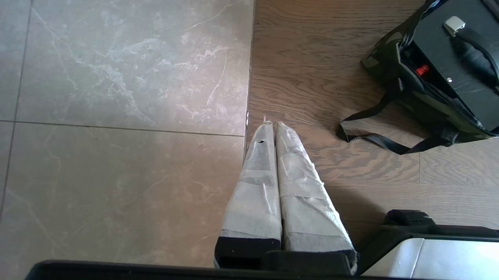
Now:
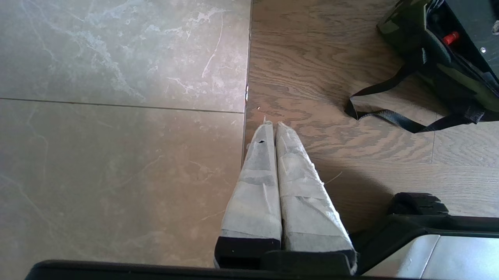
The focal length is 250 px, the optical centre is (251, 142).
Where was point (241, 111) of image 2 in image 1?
[242, 134]
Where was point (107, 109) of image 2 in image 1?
[119, 132]
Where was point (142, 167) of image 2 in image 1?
[147, 186]
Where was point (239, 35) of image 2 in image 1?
[240, 69]
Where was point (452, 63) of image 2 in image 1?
[425, 90]
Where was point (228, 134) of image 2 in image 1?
[230, 156]
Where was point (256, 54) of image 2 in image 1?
[256, 84]
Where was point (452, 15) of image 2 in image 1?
[420, 51]
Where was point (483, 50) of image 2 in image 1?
[450, 80]
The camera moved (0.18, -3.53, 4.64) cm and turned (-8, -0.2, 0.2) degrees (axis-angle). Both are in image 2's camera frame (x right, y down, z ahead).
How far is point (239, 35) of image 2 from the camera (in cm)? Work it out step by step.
In image 1: (240, 69)
Lens distortion: small
Corrected for the turn = (240, 69) rotated by (8, 0.2, -0.2) degrees = (240, 29)
Disparity in y = 29 - 35 = -6 px, too small to triangulate
Depth by eye ≈ 57.2 cm
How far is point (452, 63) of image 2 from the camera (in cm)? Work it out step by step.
In image 1: (425, 90)
Lens distortion: small
Corrected for the turn = (425, 90) rotated by (8, 0.2, -0.2) degrees = (433, 51)
Disparity in x = 433 - 452 = -19 px
Pixels from centre = 433 - 251 = 182 px
Depth = (focal length · move right - pixels from centre · move ahead) / disparity = (250 · 0.18 - 182 · 4.64) / (-19) = (45 - 844.48) / (-19) = -799.48 / (-19) = 42.1 cm
